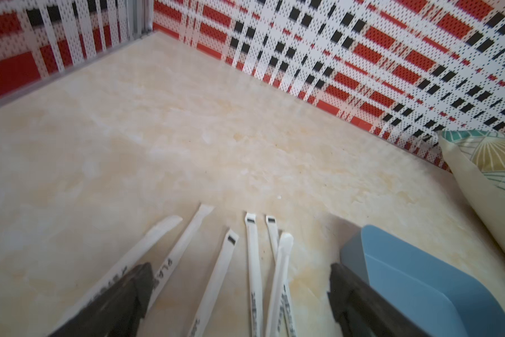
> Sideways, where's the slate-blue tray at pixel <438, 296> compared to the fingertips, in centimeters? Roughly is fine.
Right: 26 centimeters
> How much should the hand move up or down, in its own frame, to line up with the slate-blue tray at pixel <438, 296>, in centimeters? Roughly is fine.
Down: 16 centimeters
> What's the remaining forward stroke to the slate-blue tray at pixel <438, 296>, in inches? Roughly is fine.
3 inches
